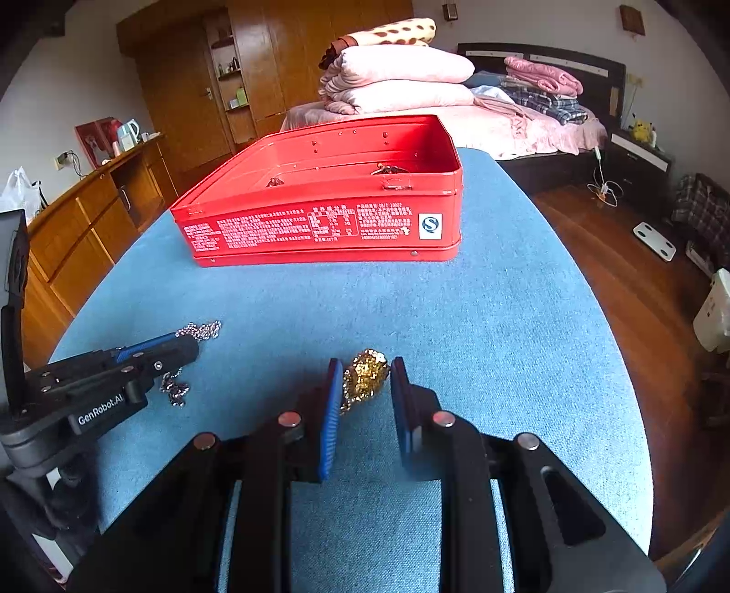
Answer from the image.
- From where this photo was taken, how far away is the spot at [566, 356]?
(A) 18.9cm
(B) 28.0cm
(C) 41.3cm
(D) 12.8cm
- (D) 12.8cm
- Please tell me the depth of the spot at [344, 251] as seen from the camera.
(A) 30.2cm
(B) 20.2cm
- (B) 20.2cm
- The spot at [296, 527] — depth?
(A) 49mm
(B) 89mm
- (B) 89mm
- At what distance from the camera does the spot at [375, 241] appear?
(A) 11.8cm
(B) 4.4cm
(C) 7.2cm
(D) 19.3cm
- (D) 19.3cm
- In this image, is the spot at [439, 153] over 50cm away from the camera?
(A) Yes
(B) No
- (B) No
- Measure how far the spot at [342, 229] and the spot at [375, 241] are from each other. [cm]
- 2.4cm
